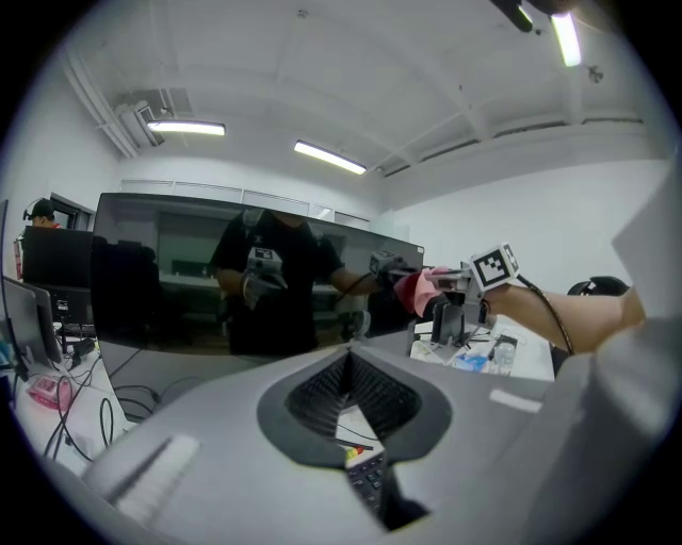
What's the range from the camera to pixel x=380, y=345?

The camera is 0.309 m from pixel x=380, y=345.

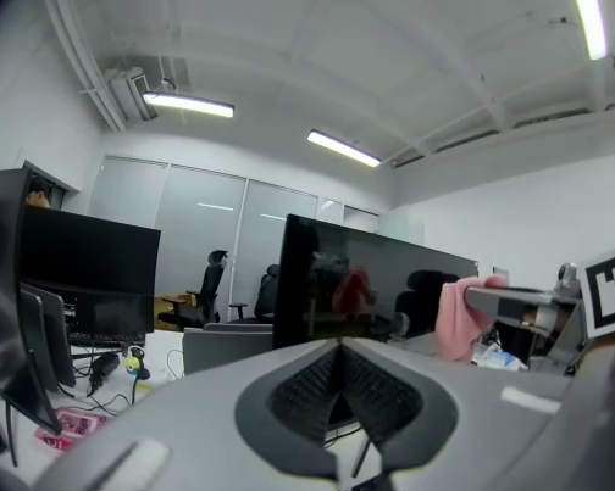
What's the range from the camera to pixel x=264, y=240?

The camera is 2.722 m from pixel x=264, y=240.

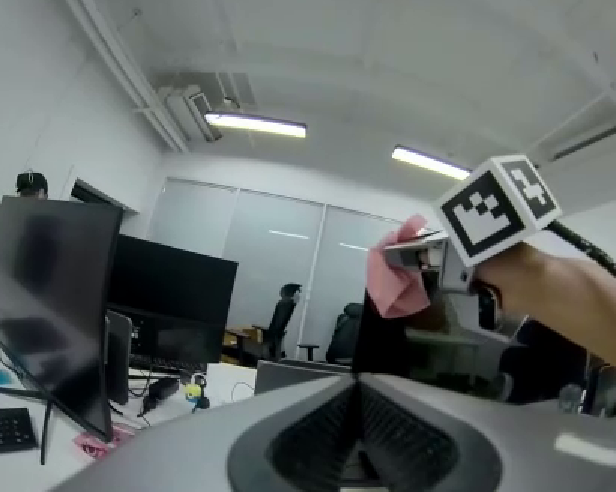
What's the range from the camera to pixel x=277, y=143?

The camera is 3.237 m from pixel x=277, y=143.

